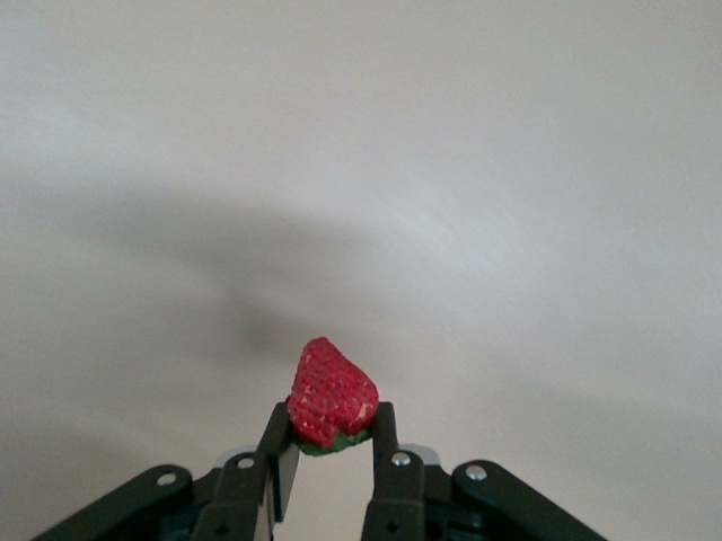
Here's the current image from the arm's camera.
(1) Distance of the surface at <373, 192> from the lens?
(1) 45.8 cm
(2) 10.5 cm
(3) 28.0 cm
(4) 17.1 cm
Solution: 3
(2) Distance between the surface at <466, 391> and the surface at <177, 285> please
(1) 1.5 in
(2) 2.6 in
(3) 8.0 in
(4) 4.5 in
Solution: 3
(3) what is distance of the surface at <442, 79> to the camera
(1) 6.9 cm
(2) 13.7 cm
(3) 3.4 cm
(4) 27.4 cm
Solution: 4
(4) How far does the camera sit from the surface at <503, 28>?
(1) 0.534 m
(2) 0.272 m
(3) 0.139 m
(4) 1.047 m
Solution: 2
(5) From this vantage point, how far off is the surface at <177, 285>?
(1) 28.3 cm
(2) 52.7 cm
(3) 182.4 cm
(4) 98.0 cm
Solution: 1
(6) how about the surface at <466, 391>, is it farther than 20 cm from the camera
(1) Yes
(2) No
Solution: 1
